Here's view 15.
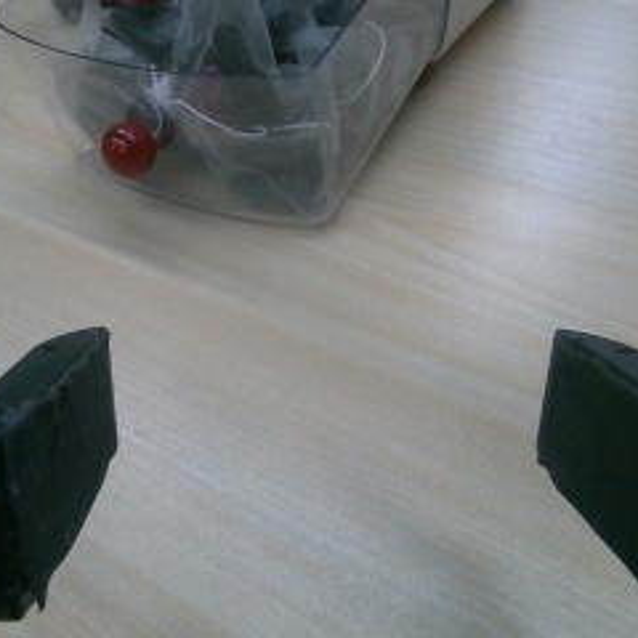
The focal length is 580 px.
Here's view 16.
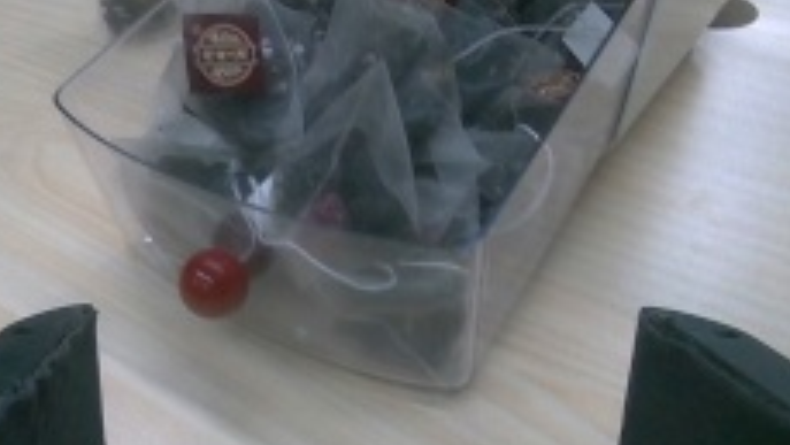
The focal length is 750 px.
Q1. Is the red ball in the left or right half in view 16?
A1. left

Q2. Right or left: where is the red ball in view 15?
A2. left

